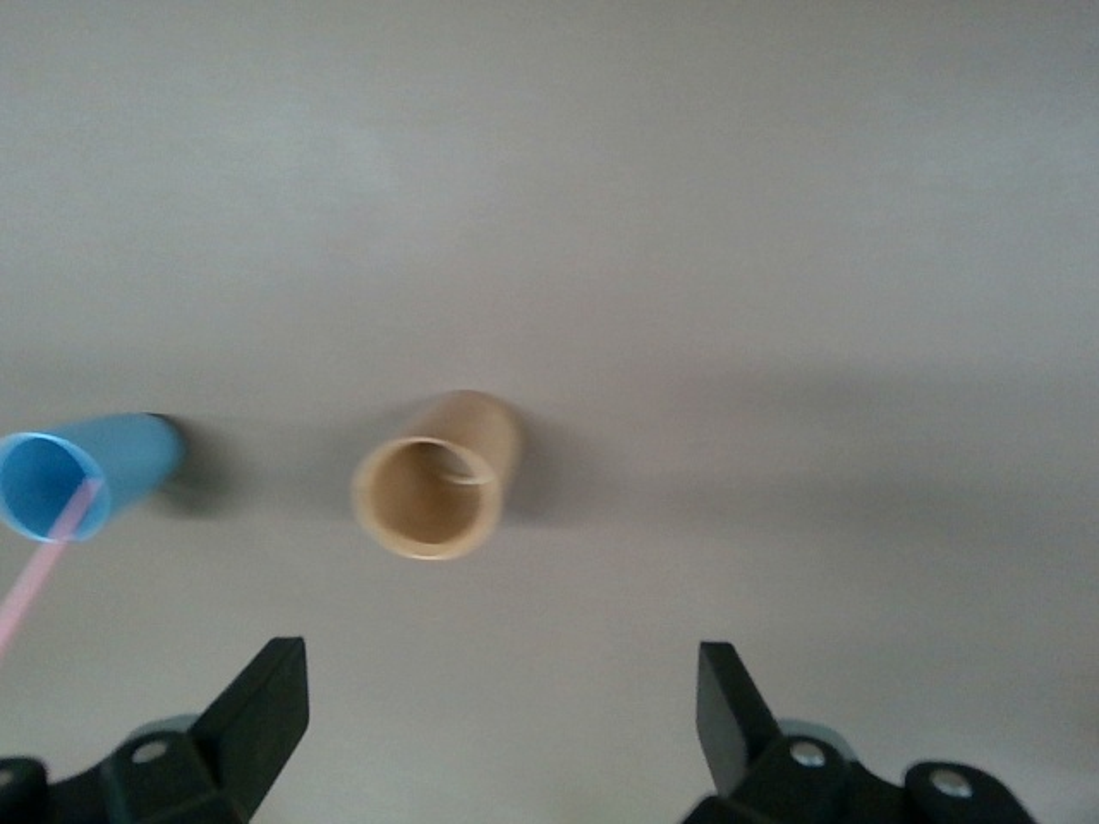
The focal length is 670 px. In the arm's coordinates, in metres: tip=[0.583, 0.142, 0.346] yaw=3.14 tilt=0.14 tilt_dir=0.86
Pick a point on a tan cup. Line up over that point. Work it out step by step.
Tan cup: pixel (433, 476)
Going straight down, the gripper lands at: (576, 393)
Error right in the picture: about -0.107 m
Error up in the picture: about -0.061 m
Picture right, in the arm's axes = (cos(yaw), sin(yaw)) = (cos(3.14), sin(3.14)) = (-1.000, 0.002)
Picture up, in the arm's axes = (-sin(yaw), cos(yaw)) = (-0.002, -1.000)
Move = error right * picture right + error up * picture up = -0.107 * (-1.000, 0.002) + (-0.061) * (-0.002, -1.000) = (0.107, 0.061) m
Goal = tip + move = (0.583, 0.142) + (0.107, 0.061) = (0.690, 0.203) m
Distance to move = sqrt(0.107^2 + 0.061^2) = 0.123 m
Already lined up (within 0.02 m)? 0.123 >= 0.02, so no
